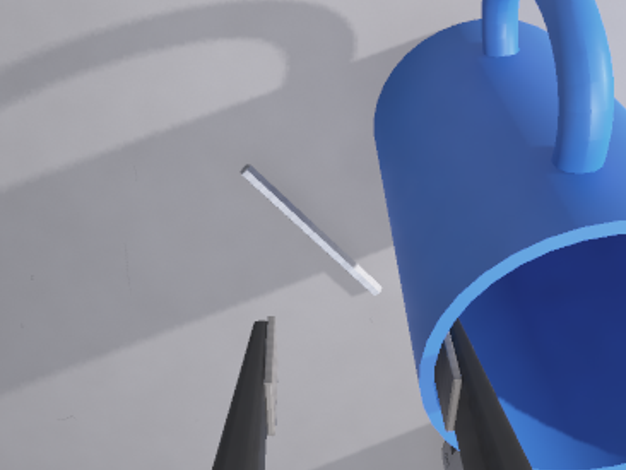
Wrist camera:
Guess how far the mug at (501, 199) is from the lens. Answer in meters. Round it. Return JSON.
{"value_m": 0.13}

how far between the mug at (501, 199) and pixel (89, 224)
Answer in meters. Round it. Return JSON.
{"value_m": 0.17}

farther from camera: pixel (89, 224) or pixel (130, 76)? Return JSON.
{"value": "pixel (89, 224)"}

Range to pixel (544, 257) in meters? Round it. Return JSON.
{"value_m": 0.21}

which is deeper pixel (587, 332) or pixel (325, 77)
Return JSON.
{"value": "pixel (325, 77)"}

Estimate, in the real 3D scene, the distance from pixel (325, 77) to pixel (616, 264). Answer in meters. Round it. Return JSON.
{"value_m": 0.11}

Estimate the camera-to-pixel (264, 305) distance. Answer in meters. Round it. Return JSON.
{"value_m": 0.28}

